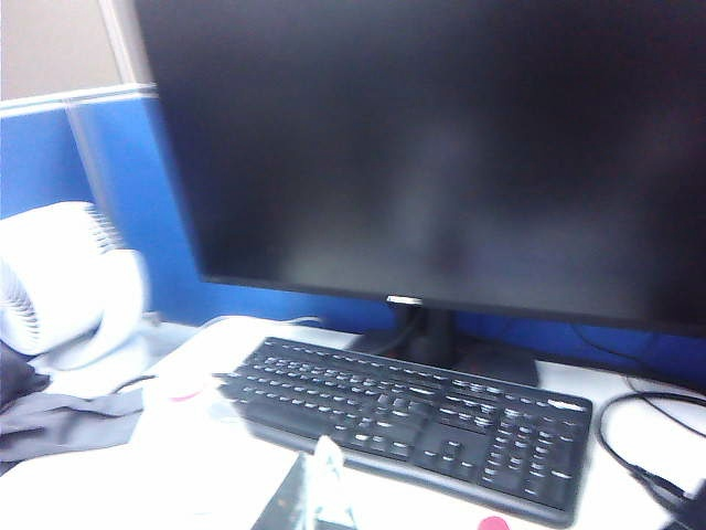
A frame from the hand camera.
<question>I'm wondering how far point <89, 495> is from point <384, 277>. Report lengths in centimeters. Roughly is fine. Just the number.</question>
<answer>39</answer>
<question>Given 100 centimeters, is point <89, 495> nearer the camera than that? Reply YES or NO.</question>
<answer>YES</answer>
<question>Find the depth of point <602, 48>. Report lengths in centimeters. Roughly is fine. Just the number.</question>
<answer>38</answer>
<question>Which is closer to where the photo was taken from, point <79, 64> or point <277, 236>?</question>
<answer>point <277, 236></answer>
